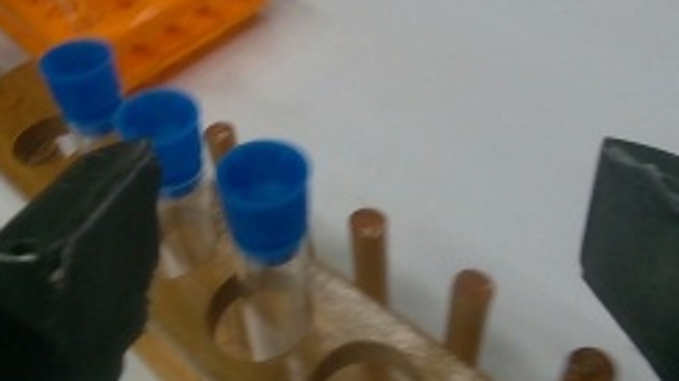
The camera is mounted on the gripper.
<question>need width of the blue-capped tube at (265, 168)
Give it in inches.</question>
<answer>0.5</answer>
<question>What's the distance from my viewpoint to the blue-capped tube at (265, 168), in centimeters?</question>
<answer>10.6</answer>
